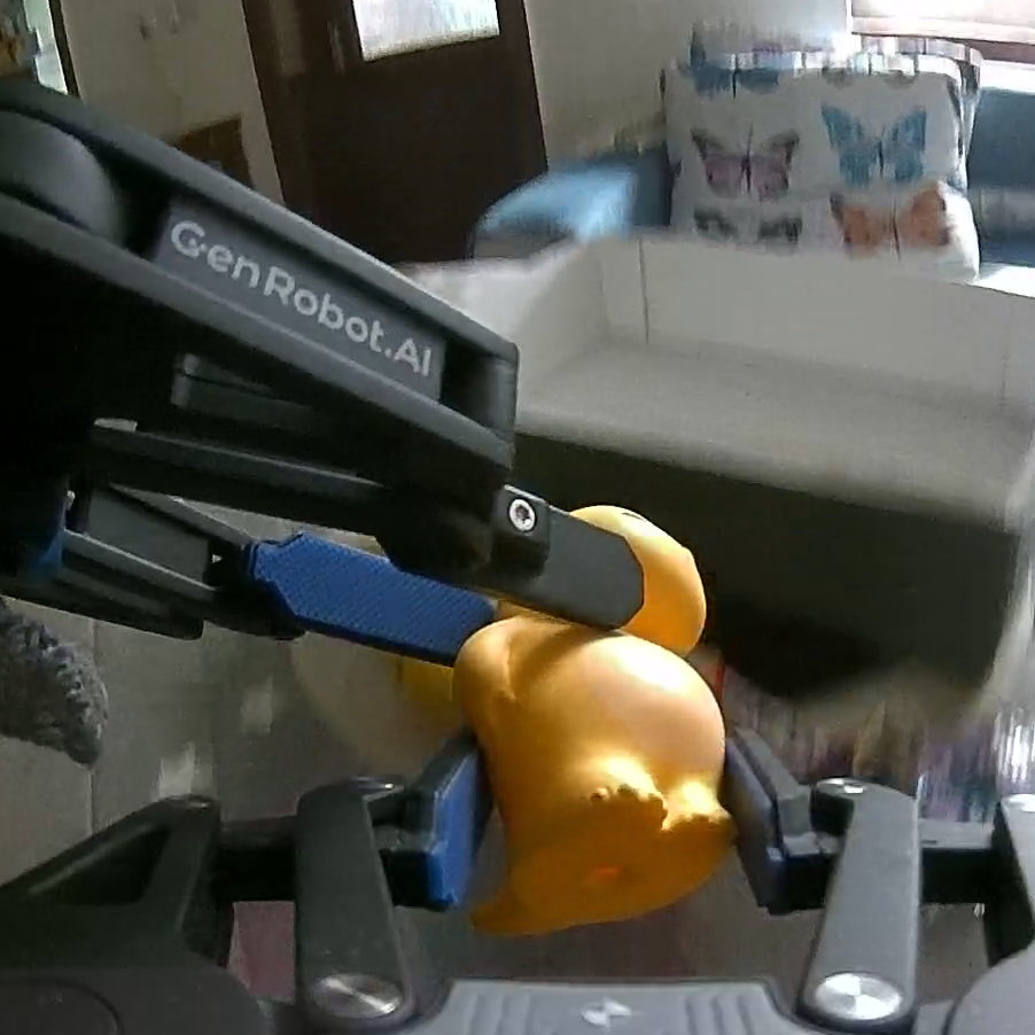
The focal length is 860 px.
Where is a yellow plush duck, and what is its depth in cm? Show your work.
Location: (602, 738)
Opposite edges: (471, 728), (717, 707)
Size in pixels = sqrt((717 - 471)^2 + (728 - 707)^2) = 247 px
Actual size ≈ 3.7 cm
Depth = focal length * actual size / size in pixels = 860 * 3.7 / 247 = 12.9 cm
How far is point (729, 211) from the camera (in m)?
1.584
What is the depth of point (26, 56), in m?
2.342
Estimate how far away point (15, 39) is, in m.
2.293
